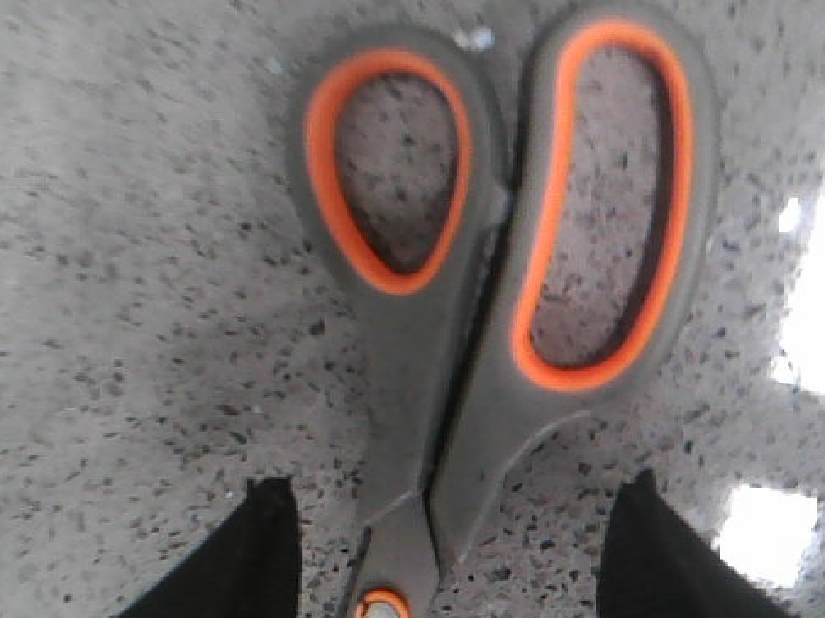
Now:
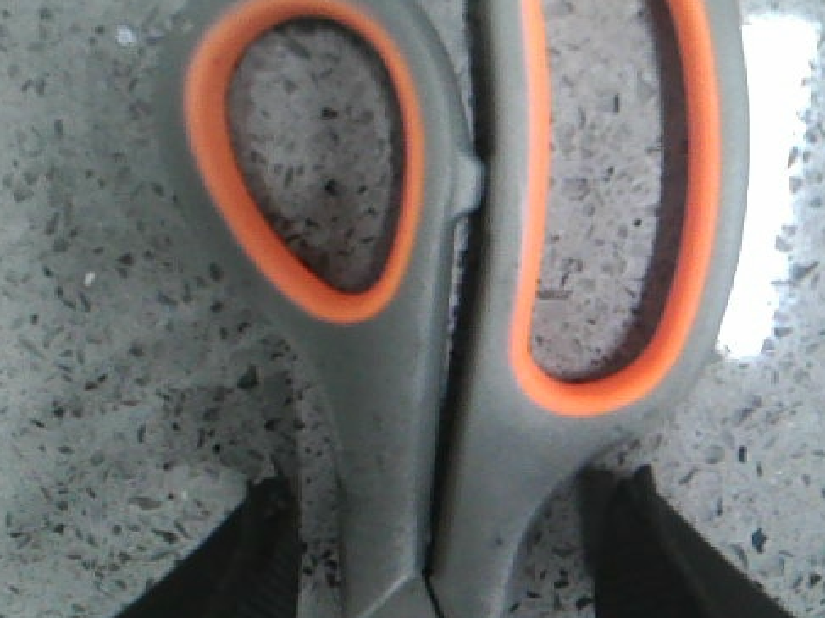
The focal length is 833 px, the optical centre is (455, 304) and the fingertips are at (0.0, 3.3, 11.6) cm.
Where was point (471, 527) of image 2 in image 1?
[463, 462]
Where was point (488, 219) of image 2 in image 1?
[511, 233]
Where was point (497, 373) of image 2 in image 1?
[498, 348]
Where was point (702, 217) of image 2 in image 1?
[670, 250]
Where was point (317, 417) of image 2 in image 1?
[363, 364]
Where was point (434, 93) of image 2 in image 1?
[483, 135]
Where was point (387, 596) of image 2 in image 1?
[393, 506]
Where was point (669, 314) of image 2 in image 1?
[638, 323]
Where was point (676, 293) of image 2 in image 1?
[645, 308]
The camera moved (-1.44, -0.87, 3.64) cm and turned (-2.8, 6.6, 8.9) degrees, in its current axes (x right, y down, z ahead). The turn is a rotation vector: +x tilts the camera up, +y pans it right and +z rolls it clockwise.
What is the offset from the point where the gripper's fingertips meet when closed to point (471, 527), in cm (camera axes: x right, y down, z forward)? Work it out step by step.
In image 1: (463, 462)
Lens distortion: small
Corrected for the turn = (463, 462) rotated by (2.8, -6.6, -8.9) degrees = (389, 425)
Shift in y = 425 − 527 = -102 px
Pixels from centre = 425 − 304 = 121 px
Depth = (focal length × move down − pixels from centre × move ahead) ÷ shift = (833 × (-0.87) − 121 × 3.64) ÷ (-102) = (-724.71 − 440.44) ÷ (-102) = -1165.15 ÷ (-102) = 11.4 cm
Right of the camera = (x − centre x) × depth ÷ focal length = (471 − 455) × 11.4 ÷ 833 = 0.2 cm
Down from the camera = (y − centre y) × depth ÷ focal length = (527 − 304) × 11.4 ÷ 833 = 3.1 cm
Offset = (right, down, depth) − fingertips = (0.2, 3.1, 11.4) − (0.0, 3.3, 11.6) = (0.2, -0.2, -0.2) cm
Between the fingers? yes
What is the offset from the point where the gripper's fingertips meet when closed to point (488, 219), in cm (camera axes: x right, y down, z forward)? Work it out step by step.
In image 1: (511, 233)
Lens distortion: small
Corrected for the turn = (511, 233) rotated by (2.8, -6.6, -8.9) degrees = (400, 192)
Shift in x = 400 − 488 = -88 px
Pixels from centre = 400 − 455 = -55 px
Depth = (focal length × move right − pixels from centre × move ahead) ÷ shift = (833 × (-1.44) − (-55) × 3.64) ÷ (-88) = (-1199.52 − (-200.2)) ÷ (-88) = -999.32 ÷ (-88) = 11.4 cm
Right of the camera = (x − centre x) × depth ÷ focal length = (488 − 455) × 11.4 ÷ 833 = 0.5 cm
Down from the camera = (y − centre y) × depth ÷ focal length = (219 − 304) × 11.4 ÷ 833 = -1.2 cm
Offset = (right, down, depth) − fingertips = (0.5, -1.2, 11.4) − (0.0, 3.3, 11.6) = (0.5, -4.5, -0.2) cm
Between the fingers? no
